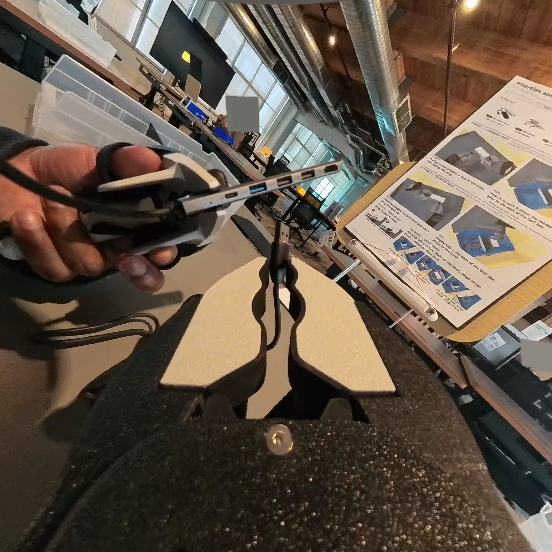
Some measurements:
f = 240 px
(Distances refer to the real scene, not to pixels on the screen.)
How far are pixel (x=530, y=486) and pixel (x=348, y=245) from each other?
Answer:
Estimated: 210.2 centimetres.
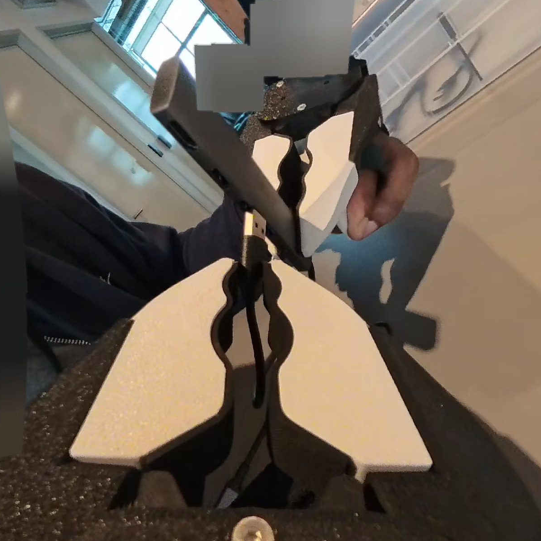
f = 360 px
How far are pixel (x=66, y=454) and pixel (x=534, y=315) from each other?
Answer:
Estimated: 20.0 centimetres.
